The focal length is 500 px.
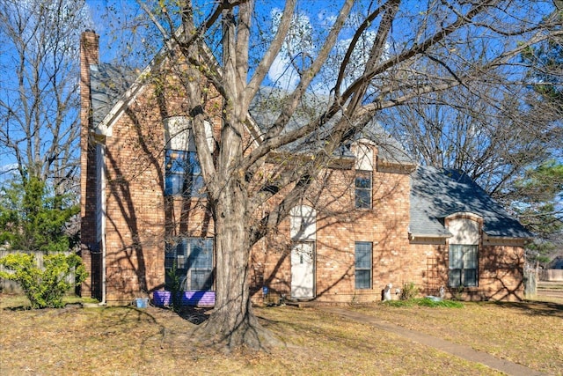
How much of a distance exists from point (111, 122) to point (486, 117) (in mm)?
9983

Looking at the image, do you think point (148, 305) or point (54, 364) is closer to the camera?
point (54, 364)

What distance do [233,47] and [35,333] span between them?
23.3 ft

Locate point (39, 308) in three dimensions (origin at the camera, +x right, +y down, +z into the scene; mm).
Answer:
(-6037, 3002, 12398)

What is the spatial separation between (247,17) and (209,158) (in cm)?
315

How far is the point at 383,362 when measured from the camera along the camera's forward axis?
9172mm

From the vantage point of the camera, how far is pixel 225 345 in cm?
914

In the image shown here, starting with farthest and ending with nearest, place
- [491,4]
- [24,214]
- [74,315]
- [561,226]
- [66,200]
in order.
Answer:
[561,226]
[66,200]
[24,214]
[74,315]
[491,4]

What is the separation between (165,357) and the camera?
8523 millimetres

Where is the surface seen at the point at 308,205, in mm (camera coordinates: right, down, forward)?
(910, 597, 16891)

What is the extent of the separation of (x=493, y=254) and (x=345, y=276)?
715 centimetres

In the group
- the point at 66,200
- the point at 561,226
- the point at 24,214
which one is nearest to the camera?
the point at 24,214

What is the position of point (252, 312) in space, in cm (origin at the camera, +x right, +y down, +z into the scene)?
(-59, 249, 998)

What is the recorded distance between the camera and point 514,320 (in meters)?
15.3

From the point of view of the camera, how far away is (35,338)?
959 centimetres

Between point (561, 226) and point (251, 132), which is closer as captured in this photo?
point (251, 132)

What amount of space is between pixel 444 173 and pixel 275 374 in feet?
59.5

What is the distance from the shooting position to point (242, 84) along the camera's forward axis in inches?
416

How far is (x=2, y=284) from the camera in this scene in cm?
1733

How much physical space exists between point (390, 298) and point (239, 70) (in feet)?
35.7

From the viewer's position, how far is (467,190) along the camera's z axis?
22906 mm

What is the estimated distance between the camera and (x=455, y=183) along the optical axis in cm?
2303

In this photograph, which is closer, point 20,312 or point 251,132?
point 20,312
